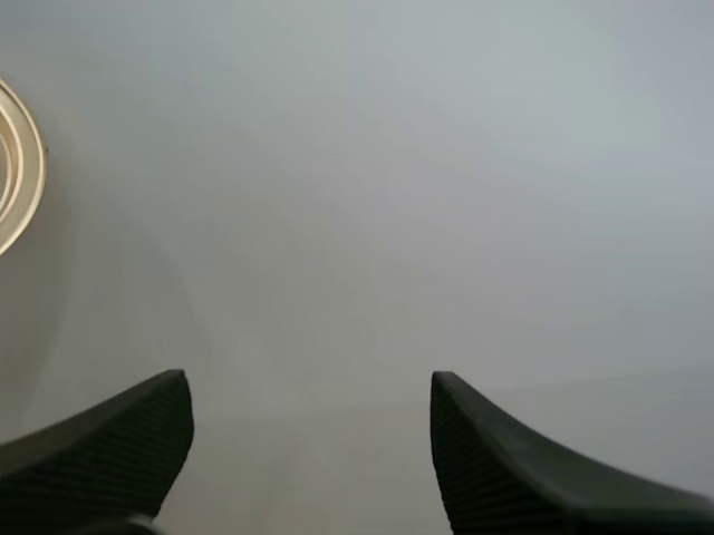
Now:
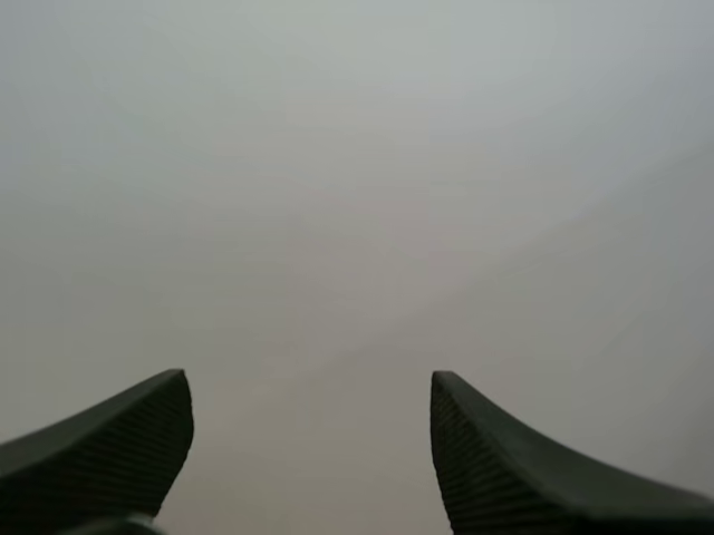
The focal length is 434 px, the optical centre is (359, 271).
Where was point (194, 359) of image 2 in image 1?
[98, 366]
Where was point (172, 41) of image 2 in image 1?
[190, 20]
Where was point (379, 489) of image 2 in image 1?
out of view
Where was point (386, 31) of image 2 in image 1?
[436, 117]
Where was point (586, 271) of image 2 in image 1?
hidden
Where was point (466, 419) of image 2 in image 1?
on the gripper
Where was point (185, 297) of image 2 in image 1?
[109, 303]
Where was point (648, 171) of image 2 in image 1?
[629, 371]
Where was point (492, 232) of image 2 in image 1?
[454, 367]
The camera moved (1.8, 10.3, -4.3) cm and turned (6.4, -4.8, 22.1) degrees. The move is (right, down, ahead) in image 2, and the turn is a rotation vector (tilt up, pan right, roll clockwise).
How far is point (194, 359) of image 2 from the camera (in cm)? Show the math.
Same point in image 1: (98, 366)
Lens distortion: small
Corrected for the turn = (98, 366) rotated by (-6.4, 4.8, -22.1) degrees = (198, 498)
Disparity in y = 498 - 359 = 139 px
Pixels from centre = 498 - 271 = 227 px
Depth = (focal length * move down - pixels from centre * move ahead) / disparity = (434 * 10.3 - 227 * (-4.3)) / 139 = (4470.2 - (-976.1)) / 139 = 5446.3 / 139 = 39.2 cm
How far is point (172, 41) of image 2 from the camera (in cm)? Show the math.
Same point in image 1: (190, 20)
Lens distortion: small
Corrected for the turn = (190, 20) rotated by (-6.4, 4.8, -22.1) degrees = (171, 154)
Disparity in y = 154 - 41 = 113 px
Pixels from centre = 154 - 271 = -117 px
Depth = (focal length * move down - pixels from centre * move ahead) / disparity = (434 * 10.3 - (-117) * (-4.3)) / 113 = (4470.2 - 503.1) / 113 = 3967.1 / 113 = 35.1 cm
